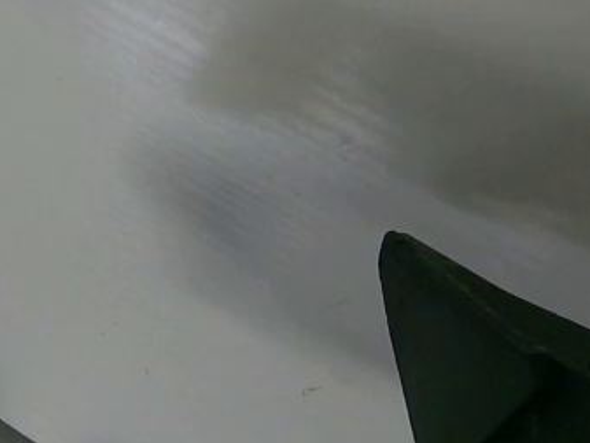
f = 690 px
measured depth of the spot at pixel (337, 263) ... 185 millimeters.
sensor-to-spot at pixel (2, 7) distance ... 178 millimeters.
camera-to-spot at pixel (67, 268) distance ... 221 millimeters.
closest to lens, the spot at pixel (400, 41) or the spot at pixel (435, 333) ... The spot at pixel (435, 333).
